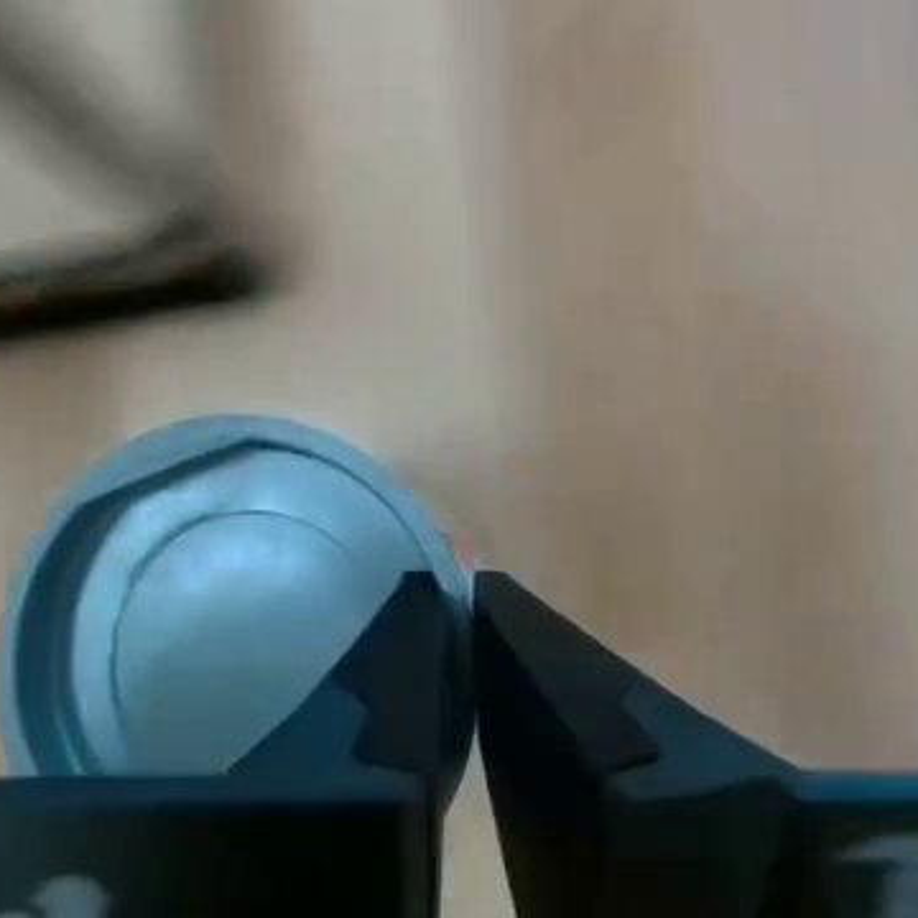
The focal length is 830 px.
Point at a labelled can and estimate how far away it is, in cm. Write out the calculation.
Location: (228, 546)
Opposite edges: (11, 595), (470, 595)
Size in pixels = 470 - 11 = 459 px
True size ~ 6.2 cm
Depth = focal length * true size / size in pixels = 830 * 6.2 / 459 = 11.2 cm
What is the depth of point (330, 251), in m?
0.182
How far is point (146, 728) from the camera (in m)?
0.114
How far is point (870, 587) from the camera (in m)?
0.160
